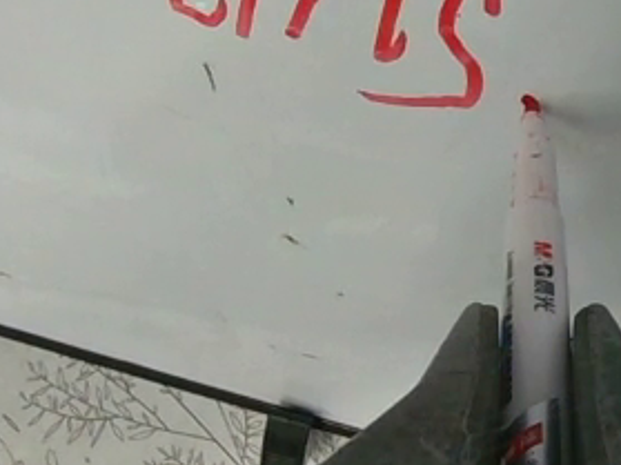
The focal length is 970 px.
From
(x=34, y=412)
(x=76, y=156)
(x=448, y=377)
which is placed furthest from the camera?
(x=34, y=412)

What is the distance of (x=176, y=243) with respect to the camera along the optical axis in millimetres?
259

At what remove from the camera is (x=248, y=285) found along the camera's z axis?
261 mm

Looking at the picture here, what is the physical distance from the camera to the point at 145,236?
262 mm

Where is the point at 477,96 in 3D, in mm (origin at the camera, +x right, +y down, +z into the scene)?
(32, -26, 185)

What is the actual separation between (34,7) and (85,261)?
84 mm

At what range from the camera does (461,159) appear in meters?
0.200

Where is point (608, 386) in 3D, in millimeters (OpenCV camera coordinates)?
(32, 17, 101)

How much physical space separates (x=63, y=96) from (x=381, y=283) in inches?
3.30

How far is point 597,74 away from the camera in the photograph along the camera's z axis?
0.170 metres

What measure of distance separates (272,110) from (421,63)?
0.039 m

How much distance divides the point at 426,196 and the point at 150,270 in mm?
92

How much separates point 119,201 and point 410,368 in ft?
0.280

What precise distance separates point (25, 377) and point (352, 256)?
0.162 m

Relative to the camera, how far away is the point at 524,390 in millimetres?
120

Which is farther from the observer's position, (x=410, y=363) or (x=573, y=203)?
(x=410, y=363)

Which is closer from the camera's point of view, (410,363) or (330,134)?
(330,134)

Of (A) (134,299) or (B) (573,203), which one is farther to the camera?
(A) (134,299)

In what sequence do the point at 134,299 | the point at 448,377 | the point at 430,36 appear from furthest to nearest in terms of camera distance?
1. the point at 134,299
2. the point at 430,36
3. the point at 448,377

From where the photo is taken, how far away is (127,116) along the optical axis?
231 millimetres

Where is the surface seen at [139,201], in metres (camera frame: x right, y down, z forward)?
(-0.040, -0.008, 0.253)

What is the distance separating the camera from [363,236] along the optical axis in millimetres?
229

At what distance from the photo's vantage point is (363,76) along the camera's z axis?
0.194 metres
